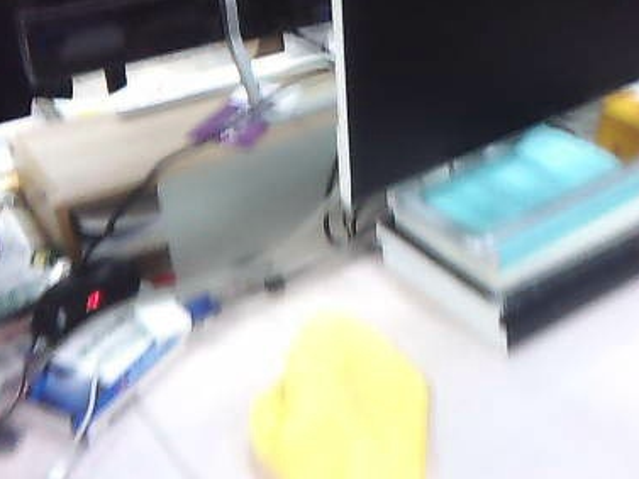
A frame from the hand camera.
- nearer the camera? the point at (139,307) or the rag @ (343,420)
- The nearer to the camera, of the point at (139,307) and the rag @ (343,420), is the rag @ (343,420).
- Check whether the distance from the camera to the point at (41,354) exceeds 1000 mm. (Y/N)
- N
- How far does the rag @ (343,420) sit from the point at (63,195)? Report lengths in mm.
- distance from the point at (63,195) to the rag @ (343,420) is roughly 384 mm
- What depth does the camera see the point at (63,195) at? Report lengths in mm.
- Seen from the camera, the point at (63,195) lies at a depth of 821 mm.
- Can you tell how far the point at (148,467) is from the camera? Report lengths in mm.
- In camera coordinates, the point at (148,467) has a depth of 688 mm.
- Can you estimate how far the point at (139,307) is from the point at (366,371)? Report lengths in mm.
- Measured in 3D, the distance from the point at (366,371) to the point at (139,307) is 253 mm.
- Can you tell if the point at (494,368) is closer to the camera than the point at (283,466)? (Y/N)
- N
